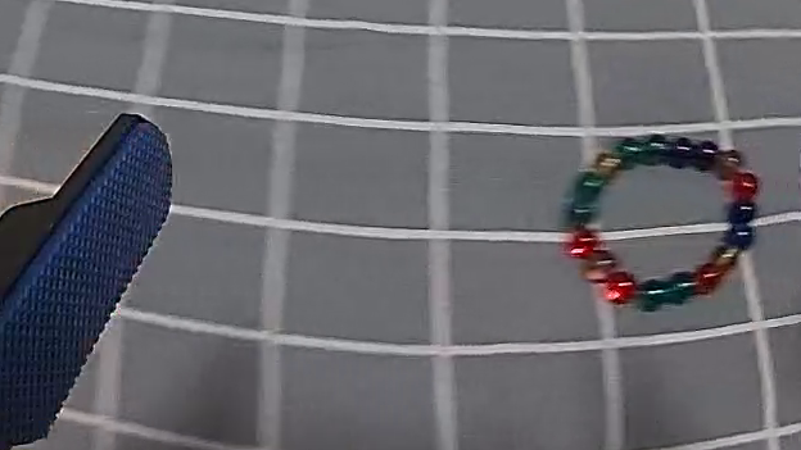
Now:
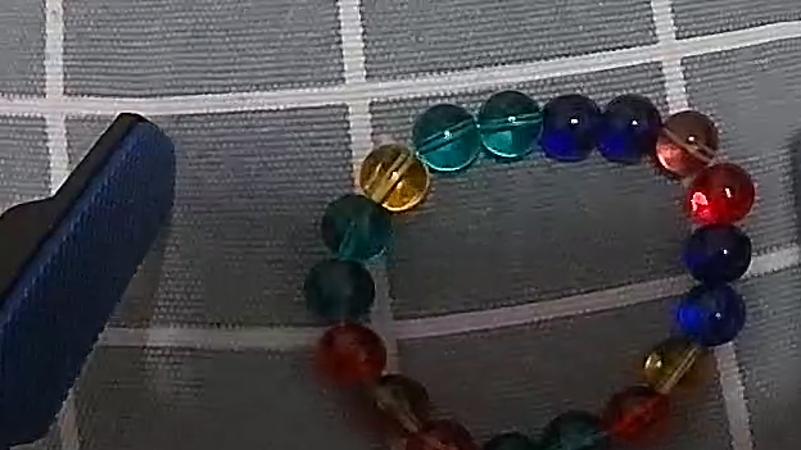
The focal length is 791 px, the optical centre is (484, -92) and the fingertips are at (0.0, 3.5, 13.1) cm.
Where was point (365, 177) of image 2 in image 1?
[596, 164]
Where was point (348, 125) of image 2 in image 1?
[581, 144]
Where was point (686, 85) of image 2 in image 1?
[731, 140]
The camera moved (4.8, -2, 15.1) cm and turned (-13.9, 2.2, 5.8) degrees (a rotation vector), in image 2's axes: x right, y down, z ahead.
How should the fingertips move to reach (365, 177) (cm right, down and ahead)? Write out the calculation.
Same point in image 1: (596, 164)
Lens distortion: small
Corrected for the turn = (596, 164) rotated by (13.9, -2.2, -5.8) degrees = (575, -47)
Disparity in y = -47 - 177 = -224 px
Pixels from centre = -47 - (-92) = 45 px
Depth = (focal length × move down - pixels from centre × move ahead) / disparity = (791 × (-2) - 45 × 15.1) / (-224) = (-1582 - 679.5) / (-224) = -2261.5 / (-224) = 10.1 cm
Right of the camera ≈ -1.6 cm
Down from the camera ≈ 3.6 cm
Offset = (right, down, depth) - fingertips = (-1.6, 3.6, 10.1) - (0.0, 3.5, 13.1) = (-1.6, 0.1, -3.0) cm
Between the fingers? maybe
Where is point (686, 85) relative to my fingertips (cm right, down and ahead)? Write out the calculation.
Same point in image 1: (731, 140)
Lens distortion: too large to triangulate
Estimated depth ≈ 12.0 cm
Right of the camera ≈ 3.2 cm
Down from the camera ≈ 2.8 cm
Offset = (right, down, depth) - fingertips = (3.2, 2.8, 12.0) - (0.0, 3.5, 13.1) = (3.2, -0.7, -1.1) cm
Between the fingers? maybe
